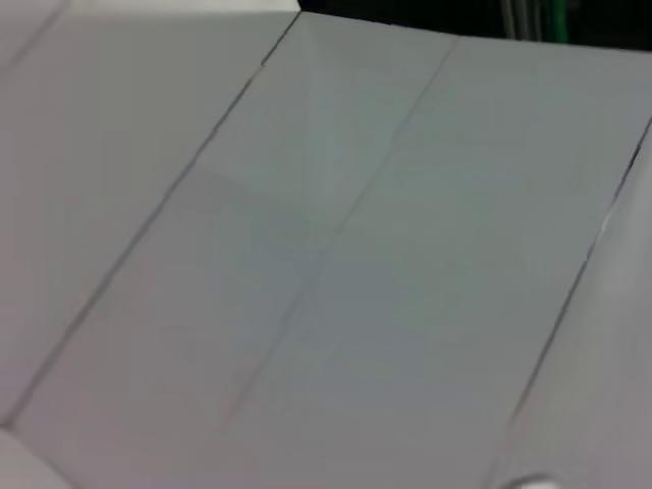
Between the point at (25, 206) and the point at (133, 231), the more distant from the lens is the point at (133, 231).
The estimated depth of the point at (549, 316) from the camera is 86.6 cm.
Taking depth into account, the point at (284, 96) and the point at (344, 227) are 37.0 cm apart.
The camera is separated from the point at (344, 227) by 106.0 cm.
